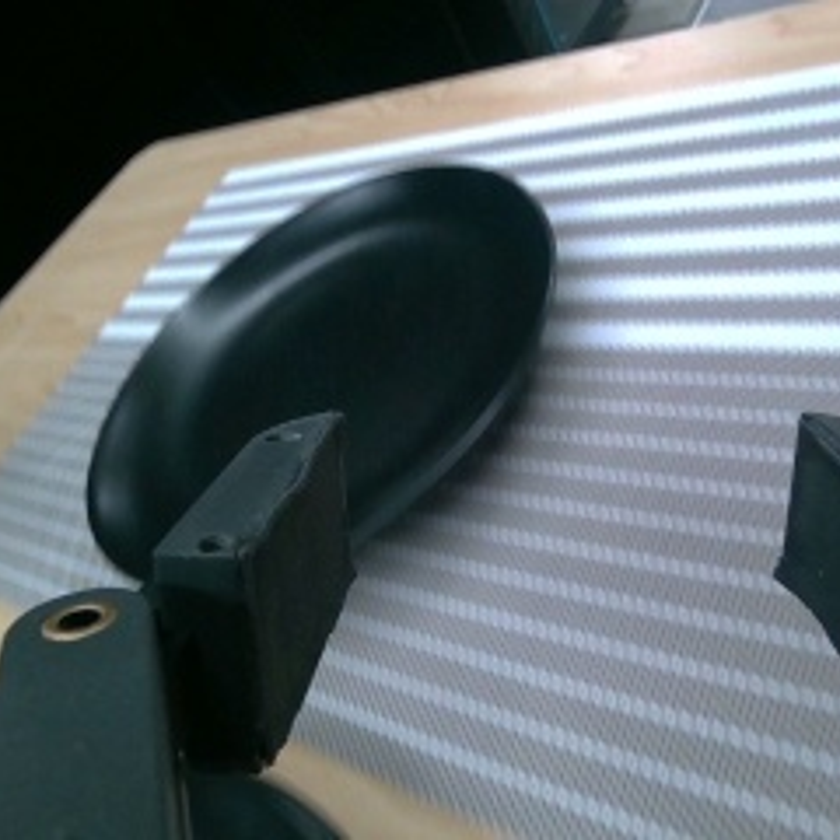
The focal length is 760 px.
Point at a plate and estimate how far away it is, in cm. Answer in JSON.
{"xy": [365, 320], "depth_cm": 32.6}
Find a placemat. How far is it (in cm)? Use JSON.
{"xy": [582, 677], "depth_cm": 19.8}
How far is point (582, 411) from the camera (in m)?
0.252
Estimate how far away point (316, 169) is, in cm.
45.9
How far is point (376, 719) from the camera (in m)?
0.218
